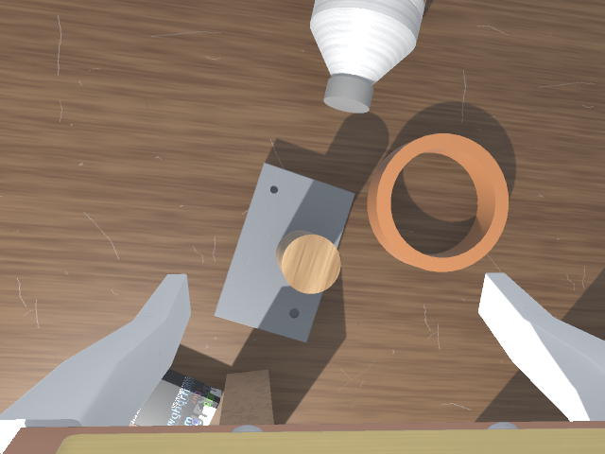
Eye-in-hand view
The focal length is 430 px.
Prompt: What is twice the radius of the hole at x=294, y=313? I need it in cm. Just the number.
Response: 0.7

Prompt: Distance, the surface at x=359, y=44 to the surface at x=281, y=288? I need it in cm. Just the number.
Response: 16.2

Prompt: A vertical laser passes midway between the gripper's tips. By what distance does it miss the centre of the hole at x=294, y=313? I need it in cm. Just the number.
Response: 4.9

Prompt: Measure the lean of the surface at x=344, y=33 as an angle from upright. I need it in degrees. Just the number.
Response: 43

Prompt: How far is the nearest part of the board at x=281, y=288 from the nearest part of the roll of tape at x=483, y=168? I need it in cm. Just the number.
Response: 1.3

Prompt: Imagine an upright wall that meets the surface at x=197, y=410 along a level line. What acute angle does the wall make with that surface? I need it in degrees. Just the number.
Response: 90

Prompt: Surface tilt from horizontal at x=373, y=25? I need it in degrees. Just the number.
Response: 36

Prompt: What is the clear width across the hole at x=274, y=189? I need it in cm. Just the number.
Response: 0.5

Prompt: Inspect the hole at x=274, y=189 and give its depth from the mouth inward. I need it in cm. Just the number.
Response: 0.8

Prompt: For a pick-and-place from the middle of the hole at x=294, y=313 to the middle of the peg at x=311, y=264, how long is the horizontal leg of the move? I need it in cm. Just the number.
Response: 4.1

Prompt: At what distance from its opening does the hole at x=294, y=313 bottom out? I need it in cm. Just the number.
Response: 0.5

